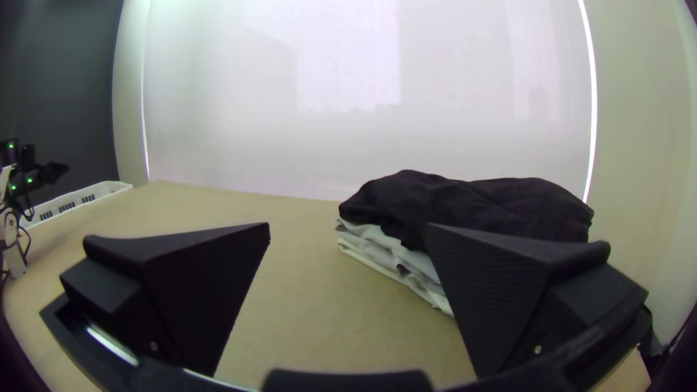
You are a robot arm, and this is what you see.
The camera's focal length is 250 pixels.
### The spot at <365, 332> — depth (centimeters)? Reply in plain English.
Close to 21.3 centimeters.

### Could you figure out which of the spot at <478, 32> and the spot at <305, 35> is farther away? Reply in plain English.
Farther: the spot at <305, 35>

### Distance of the spot at <209, 348> from the lens (centimeters)? Reply in plain English.
The depth is 5.5 centimeters.

### camera to the spot at <262, 337> distance pls
Measure in centimeters. Reply in plain English.
Roughly 19.7 centimeters from the viewpoint.

### The spot at <291, 202> is how far from the camera (centimeters)? Reply in plain English.
About 59.2 centimeters from the camera.

### For this image, determine the depth of the spot at <443, 49>. Measure in centimeters. Reply in plain English.
About 57.0 centimeters from the camera.

